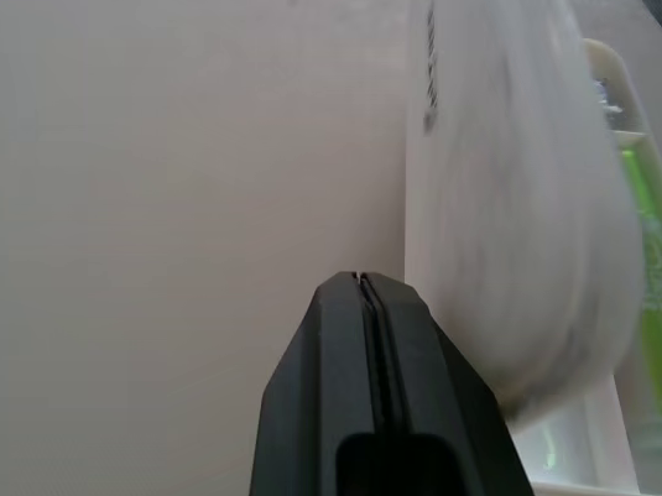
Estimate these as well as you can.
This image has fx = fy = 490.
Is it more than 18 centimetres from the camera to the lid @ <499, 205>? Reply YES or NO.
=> NO.
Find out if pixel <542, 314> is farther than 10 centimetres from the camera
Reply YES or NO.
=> NO.
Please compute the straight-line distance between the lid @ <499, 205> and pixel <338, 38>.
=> ~20.2 centimetres.
